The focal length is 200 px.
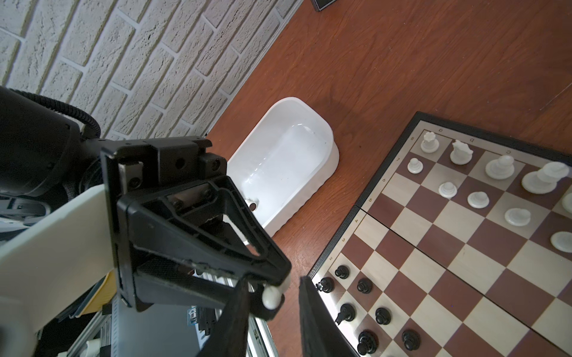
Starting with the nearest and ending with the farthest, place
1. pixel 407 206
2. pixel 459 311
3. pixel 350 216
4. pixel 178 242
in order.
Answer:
1. pixel 178 242
2. pixel 459 311
3. pixel 407 206
4. pixel 350 216

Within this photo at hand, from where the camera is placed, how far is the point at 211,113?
0.674 m

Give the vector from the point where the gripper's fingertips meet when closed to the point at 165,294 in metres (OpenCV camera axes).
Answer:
(-0.057, 0.010, 0.012)

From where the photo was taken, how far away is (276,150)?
16.93 inches

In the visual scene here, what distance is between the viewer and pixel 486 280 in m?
0.194

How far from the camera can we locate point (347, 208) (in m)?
0.308

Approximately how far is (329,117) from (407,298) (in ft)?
0.913

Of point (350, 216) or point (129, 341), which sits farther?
point (129, 341)

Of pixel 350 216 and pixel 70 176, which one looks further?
pixel 350 216

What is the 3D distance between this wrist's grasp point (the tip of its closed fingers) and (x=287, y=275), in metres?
0.010

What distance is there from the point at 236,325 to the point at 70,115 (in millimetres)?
202

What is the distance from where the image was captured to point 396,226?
0.822ft

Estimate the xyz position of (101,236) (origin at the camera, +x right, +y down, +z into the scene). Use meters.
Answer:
(-0.094, 0.032, 0.110)

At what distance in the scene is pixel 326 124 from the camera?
29.5 centimetres

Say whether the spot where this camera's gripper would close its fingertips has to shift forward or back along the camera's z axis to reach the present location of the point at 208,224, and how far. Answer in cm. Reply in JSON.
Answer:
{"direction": "forward", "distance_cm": 4.0}

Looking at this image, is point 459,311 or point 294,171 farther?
point 294,171

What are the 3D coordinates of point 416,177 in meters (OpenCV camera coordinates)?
(0.180, 0.004, 0.252)

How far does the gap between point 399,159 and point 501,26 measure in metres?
0.203

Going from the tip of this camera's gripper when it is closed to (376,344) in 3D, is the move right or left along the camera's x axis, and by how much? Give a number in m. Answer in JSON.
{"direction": "right", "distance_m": 0.117}

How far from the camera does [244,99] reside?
556 millimetres

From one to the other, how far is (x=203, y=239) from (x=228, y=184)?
5.2 cm

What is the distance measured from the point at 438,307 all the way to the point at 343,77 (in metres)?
0.352

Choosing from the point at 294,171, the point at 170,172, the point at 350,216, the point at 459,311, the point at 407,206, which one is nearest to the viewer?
the point at 170,172

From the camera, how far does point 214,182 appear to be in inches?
5.51

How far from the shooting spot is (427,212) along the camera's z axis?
23.6 cm

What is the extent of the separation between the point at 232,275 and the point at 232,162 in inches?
13.15

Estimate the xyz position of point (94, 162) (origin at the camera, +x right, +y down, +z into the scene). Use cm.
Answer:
(-13.5, -0.8, 15.1)
